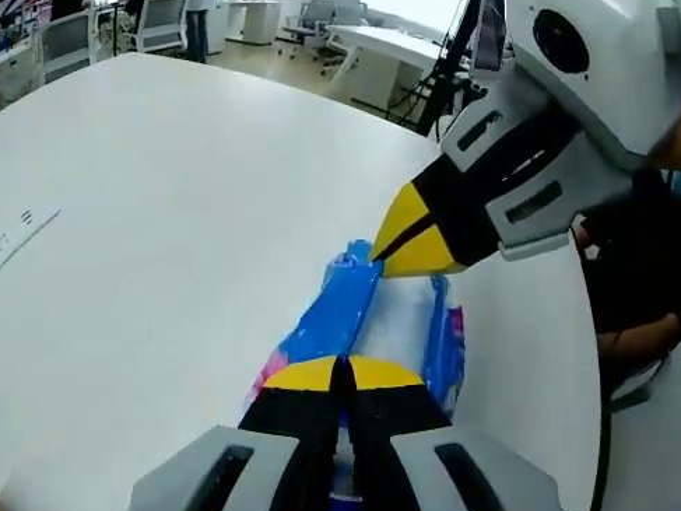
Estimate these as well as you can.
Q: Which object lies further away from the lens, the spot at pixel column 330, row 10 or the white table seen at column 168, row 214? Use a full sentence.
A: Between the spot at pixel column 330, row 10 and the white table seen at column 168, row 214, the more distant from the lens is the spot at pixel column 330, row 10.
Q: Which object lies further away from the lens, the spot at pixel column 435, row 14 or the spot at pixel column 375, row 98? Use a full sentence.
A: Between the spot at pixel column 435, row 14 and the spot at pixel column 375, row 98, the more distant from the lens is the spot at pixel column 435, row 14.
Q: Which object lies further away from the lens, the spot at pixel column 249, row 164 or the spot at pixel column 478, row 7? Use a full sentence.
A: Between the spot at pixel column 249, row 164 and the spot at pixel column 478, row 7, the more distant from the lens is the spot at pixel column 478, row 7.
